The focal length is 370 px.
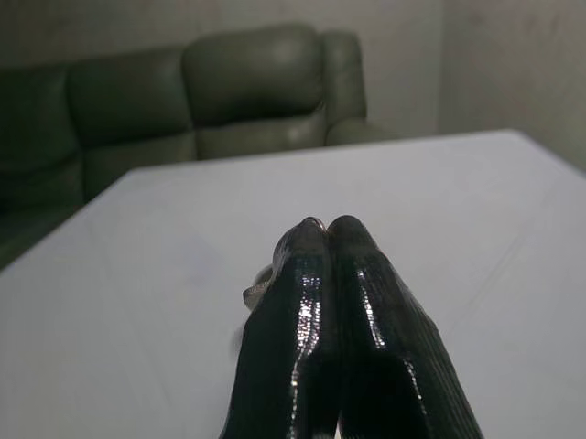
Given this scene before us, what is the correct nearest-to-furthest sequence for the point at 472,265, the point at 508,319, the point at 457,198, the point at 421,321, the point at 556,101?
the point at 421,321
the point at 508,319
the point at 472,265
the point at 457,198
the point at 556,101

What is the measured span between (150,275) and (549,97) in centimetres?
97.0

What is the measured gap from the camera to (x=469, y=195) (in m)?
0.47

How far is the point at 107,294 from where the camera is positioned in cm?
39.6

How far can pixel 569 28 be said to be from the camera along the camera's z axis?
2.699ft

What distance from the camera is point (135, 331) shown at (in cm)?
34.0

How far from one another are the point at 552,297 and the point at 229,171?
0.67 metres

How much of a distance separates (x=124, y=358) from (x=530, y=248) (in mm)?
387

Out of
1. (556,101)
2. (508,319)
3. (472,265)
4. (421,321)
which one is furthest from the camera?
(556,101)

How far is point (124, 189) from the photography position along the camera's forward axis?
2.711ft

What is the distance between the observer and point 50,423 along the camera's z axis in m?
0.27

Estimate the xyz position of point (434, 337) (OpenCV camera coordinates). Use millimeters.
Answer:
(25, 22, 65)

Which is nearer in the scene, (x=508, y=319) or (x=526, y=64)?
(x=508, y=319)

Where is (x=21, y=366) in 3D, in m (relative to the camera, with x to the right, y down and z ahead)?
(-0.232, 0.133, 0.321)

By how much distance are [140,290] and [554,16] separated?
104.0 cm

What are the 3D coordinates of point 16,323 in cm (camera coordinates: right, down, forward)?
(-27.4, 11.2, 37.3)

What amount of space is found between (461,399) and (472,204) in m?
0.43

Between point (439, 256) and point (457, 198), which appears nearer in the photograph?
point (439, 256)

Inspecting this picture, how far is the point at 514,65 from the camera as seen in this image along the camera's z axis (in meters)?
1.01

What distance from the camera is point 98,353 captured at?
0.32 metres

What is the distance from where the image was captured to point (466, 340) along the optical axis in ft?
0.91

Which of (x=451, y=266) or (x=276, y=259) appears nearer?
(x=276, y=259)

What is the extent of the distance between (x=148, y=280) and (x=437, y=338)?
1.288 ft
